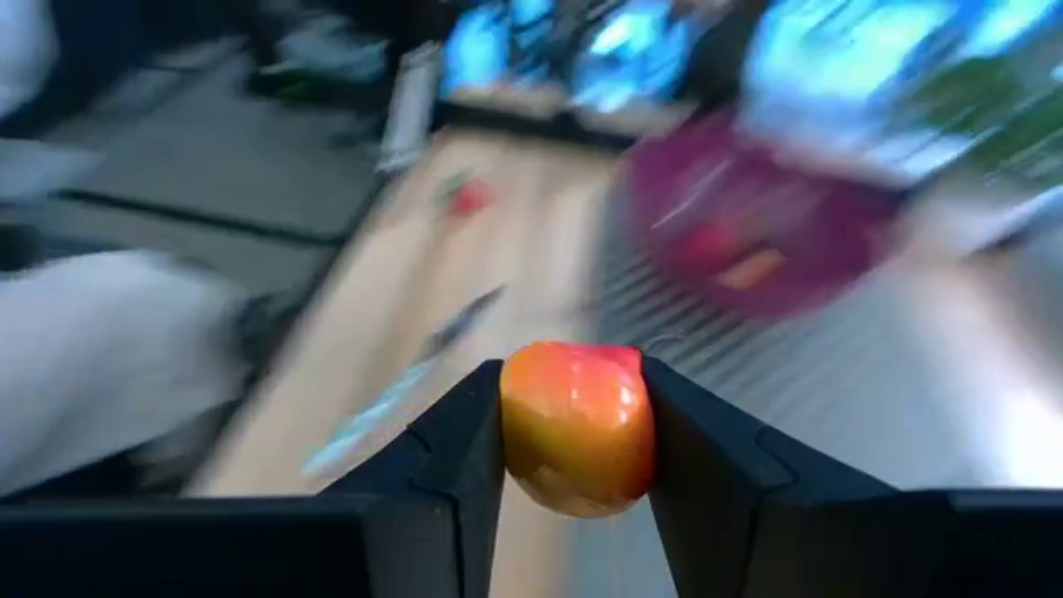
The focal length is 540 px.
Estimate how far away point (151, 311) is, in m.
0.574
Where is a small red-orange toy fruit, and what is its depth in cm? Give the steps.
Position in the image: (577, 414)
Edge pixels: (577, 344), (577, 515)
Size in the image = 515 - 344 = 171 px
True size ≈ 2.8 cm
Depth = focal length * true size / size in the image = 540 * 2.8 / 171 = 8.8 cm
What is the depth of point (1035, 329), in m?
0.554
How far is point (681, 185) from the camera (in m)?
0.339
